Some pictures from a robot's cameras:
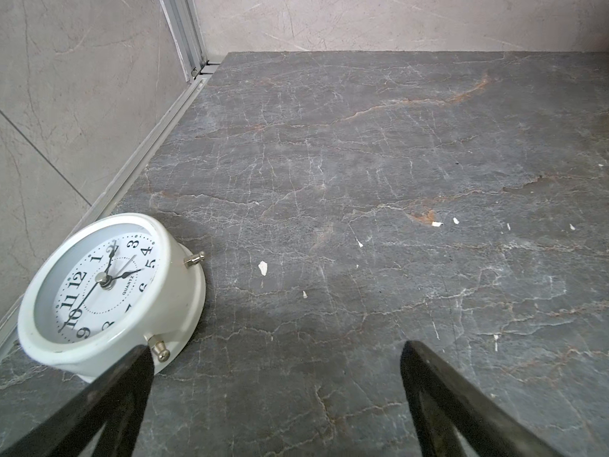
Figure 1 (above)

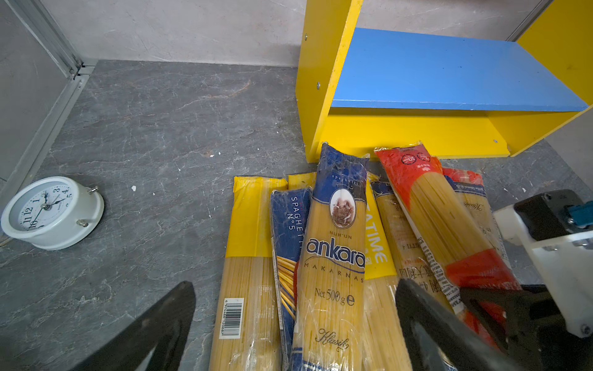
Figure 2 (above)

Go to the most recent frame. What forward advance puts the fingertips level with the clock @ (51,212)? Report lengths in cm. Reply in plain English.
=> The remaining forward travel before the fingers are even with the clock @ (51,212) is 16.5 cm.
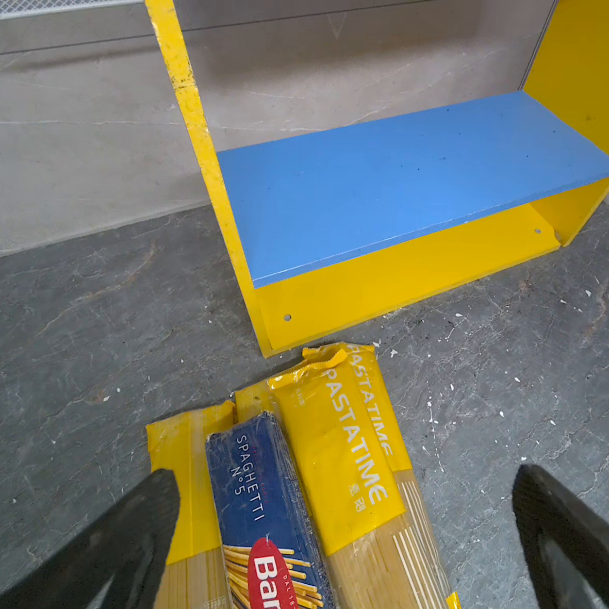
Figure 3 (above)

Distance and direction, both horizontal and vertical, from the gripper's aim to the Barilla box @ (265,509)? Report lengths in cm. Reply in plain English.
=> Aligning the claw with the Barilla box @ (265,509) in the tool frame takes 6.7 cm to the left and 19.6 cm down.
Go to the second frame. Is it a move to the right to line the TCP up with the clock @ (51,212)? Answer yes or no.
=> no
